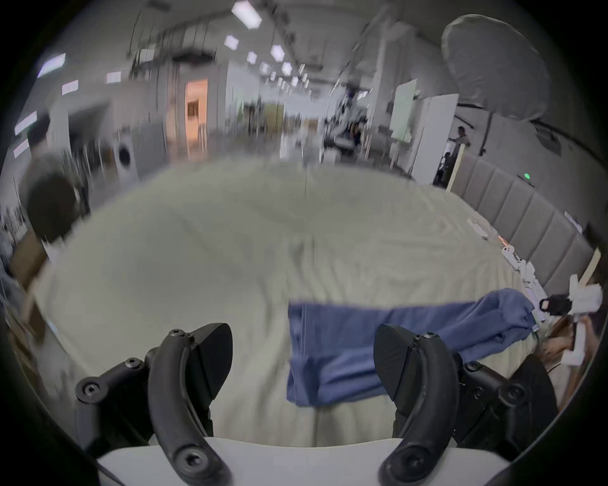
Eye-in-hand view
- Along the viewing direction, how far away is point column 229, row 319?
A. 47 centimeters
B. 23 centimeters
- B
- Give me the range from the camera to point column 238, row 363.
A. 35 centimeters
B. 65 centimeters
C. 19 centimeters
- C
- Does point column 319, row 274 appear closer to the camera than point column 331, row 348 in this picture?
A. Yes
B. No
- B
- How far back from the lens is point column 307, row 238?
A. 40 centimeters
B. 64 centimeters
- A
